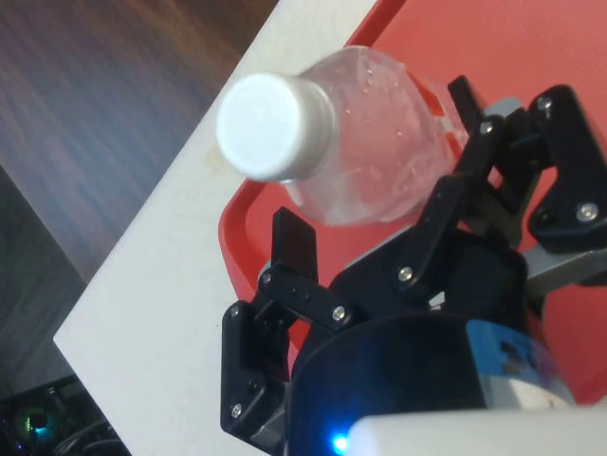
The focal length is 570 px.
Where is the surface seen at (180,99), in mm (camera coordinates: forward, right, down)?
(497, -107, -119)

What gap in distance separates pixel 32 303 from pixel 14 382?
0.30 m

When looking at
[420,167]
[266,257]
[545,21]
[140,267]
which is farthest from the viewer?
[140,267]

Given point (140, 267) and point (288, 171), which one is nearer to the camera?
point (288, 171)

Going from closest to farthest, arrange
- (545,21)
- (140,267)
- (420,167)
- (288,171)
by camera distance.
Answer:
(288,171) → (420,167) → (545,21) → (140,267)

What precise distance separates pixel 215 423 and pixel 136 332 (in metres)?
0.11

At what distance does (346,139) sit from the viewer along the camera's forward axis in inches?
7.31

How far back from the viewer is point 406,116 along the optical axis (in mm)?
204

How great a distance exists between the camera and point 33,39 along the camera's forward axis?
0.59 meters

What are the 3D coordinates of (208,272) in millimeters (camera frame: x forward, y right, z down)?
(475, -80, 28)

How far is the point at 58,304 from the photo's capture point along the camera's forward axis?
5.845 ft

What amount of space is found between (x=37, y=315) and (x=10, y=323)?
5.86 inches

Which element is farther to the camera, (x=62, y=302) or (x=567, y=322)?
(x=62, y=302)

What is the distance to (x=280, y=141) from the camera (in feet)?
0.54

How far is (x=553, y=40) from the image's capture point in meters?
0.34

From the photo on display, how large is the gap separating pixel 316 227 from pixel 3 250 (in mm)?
1784

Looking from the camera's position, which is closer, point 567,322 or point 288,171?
point 288,171

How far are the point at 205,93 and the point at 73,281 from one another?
141.5 cm

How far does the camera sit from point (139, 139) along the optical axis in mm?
524

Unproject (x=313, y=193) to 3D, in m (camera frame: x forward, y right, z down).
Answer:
(0.199, 0.003, -0.016)

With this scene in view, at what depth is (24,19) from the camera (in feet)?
1.94

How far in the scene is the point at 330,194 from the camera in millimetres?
200
